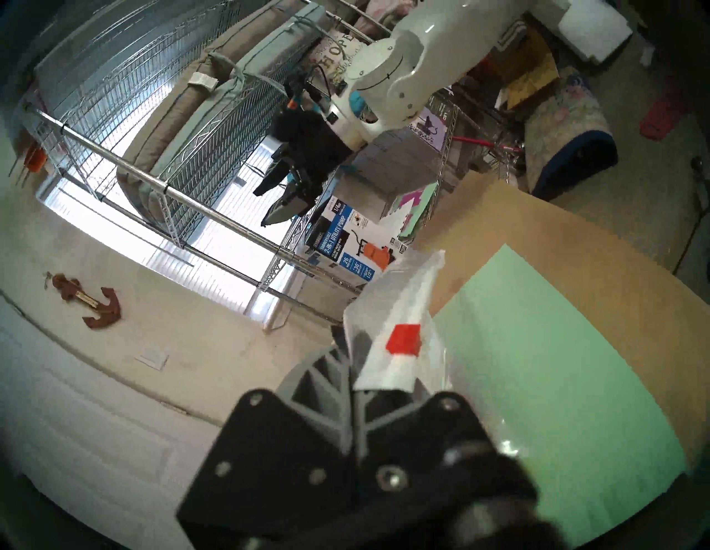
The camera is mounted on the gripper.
measured depth of the point at (162, 459) ... 860mm.
the point at (240, 192) camera range ... 1303mm.
the point at (404, 224) camera range ... 1048mm.
depth at the point at (572, 319) ... 182mm.
